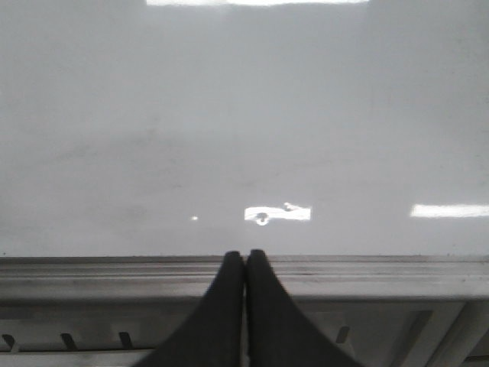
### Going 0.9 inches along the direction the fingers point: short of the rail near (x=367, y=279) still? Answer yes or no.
yes

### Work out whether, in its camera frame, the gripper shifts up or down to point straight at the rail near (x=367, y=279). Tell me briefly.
In the picture, down.

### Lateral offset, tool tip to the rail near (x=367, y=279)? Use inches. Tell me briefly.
Roughly 2.2 inches right for the rail near (x=367, y=279).

